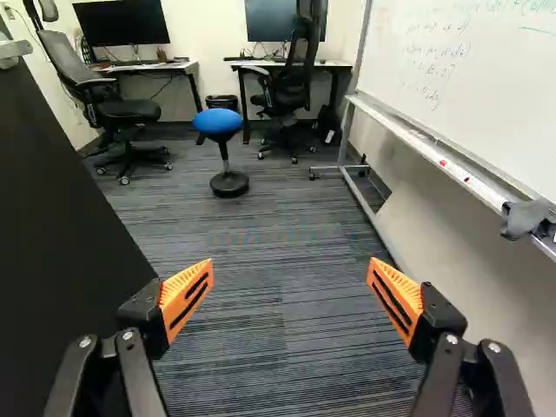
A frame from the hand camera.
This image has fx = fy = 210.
In the comparison between the blue stool at 218,122 and the door at 56,227, the closer to the camera is the door.
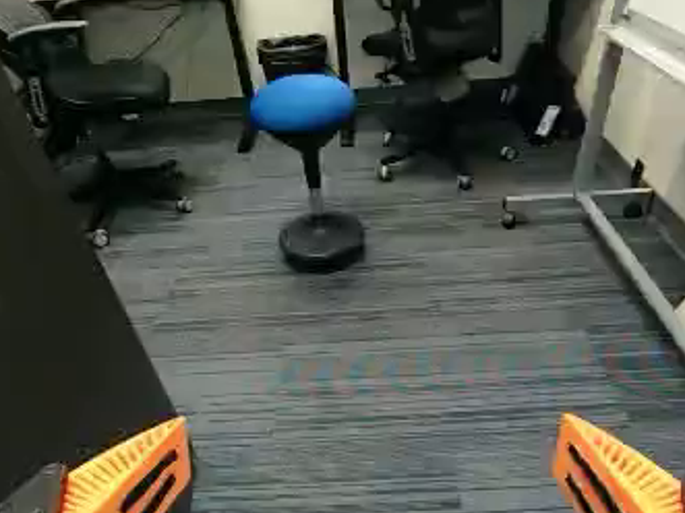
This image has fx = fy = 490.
In the comparison between the spot at pixel 601,131 and the blue stool at 303,110, the closer to the camera is the blue stool at 303,110.
